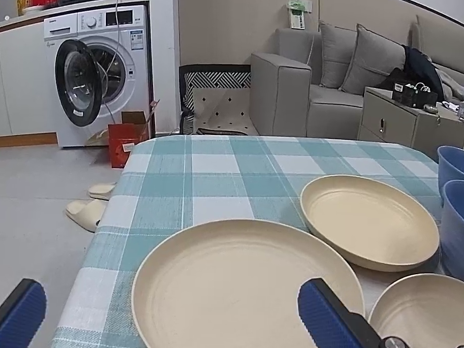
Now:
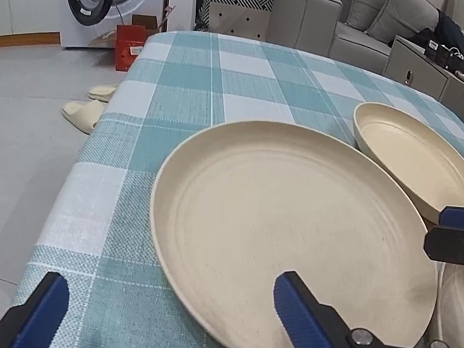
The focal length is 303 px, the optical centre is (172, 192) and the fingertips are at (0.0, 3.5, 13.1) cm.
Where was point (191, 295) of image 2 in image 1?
out of view
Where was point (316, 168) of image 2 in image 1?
[264, 250]
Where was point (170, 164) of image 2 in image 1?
[146, 265]
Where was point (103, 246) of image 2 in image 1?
[104, 325]
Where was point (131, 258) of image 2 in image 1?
[123, 331]
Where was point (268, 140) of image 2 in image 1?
[224, 234]
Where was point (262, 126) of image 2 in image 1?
[219, 225]
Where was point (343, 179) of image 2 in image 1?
[287, 255]
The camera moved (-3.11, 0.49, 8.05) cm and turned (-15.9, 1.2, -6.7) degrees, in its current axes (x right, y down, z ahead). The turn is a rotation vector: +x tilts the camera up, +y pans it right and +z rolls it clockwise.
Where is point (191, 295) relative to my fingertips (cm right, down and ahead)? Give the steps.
Match in image 1: out of view, so can't triangulate
Depth by eye ≈ 14.1 cm
Right of the camera ≈ 1.0 cm
Down from the camera ≈ 5.0 cm
From the fingertips = (right, down, depth) - fingertips = (1.0, 5.0, 14.1) - (0.0, 3.5, 13.1) = (1.0, 1.5, 1.0) cm
Would closing now pinch that exact spot? maybe
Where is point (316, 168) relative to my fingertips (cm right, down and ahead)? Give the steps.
Match in image 1: (264, 250)
Lens distortion: too large to triangulate
Depth by eye ≈ 22.4 cm
Right of the camera ≈ 11.6 cm
Down from the camera ≈ -2.0 cm
From the fingertips = (right, down, depth) - fingertips = (11.6, -2.0, 22.4) - (0.0, 3.5, 13.1) = (11.6, -5.5, 9.3) cm
Would closing now pinch that exact spot? no
